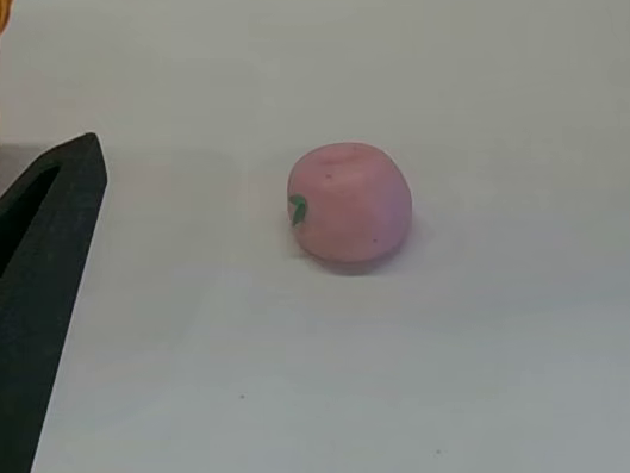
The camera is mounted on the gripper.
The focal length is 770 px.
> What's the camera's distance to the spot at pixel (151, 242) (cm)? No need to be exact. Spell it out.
forty-two centimetres
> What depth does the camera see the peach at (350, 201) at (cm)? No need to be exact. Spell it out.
thirty-seven centimetres
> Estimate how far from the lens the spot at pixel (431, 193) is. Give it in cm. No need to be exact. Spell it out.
forty-five centimetres
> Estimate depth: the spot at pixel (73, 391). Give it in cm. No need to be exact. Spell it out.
thirty-five centimetres
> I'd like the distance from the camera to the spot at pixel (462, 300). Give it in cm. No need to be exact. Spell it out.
thirty-eight centimetres
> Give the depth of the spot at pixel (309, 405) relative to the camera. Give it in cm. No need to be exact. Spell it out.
thirty-four centimetres
